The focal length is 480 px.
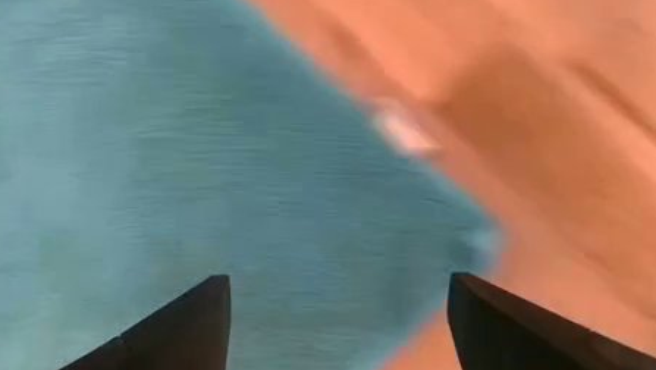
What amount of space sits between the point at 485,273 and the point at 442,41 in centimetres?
8.9

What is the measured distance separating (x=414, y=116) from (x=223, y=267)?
0.312 ft

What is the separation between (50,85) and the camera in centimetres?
23.0

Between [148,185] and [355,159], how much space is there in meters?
0.091

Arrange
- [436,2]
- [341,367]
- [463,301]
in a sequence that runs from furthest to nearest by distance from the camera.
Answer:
[436,2] → [341,367] → [463,301]

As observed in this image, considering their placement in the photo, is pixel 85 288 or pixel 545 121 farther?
pixel 85 288

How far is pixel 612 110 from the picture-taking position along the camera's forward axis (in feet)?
0.557

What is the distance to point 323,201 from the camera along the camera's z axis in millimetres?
185

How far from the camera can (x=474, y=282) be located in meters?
0.100

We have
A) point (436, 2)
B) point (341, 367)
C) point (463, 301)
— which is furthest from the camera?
point (436, 2)

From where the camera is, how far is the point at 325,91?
0.196m

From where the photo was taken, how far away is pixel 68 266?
20.4 cm

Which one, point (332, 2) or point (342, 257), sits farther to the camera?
point (332, 2)

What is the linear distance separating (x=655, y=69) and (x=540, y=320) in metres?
0.133

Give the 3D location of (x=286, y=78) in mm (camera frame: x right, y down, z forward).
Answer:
(-17, -44, 201)

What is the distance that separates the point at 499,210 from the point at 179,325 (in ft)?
0.418

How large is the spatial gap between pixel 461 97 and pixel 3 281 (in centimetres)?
21.7

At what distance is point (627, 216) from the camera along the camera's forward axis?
0.528 feet

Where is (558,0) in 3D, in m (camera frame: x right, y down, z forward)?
(0.084, -0.067, 0.183)

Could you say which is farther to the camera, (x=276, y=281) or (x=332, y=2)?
(x=332, y=2)

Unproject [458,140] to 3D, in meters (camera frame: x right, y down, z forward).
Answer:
(0.048, -0.016, 0.179)

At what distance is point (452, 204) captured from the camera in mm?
174

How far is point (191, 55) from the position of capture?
215 mm
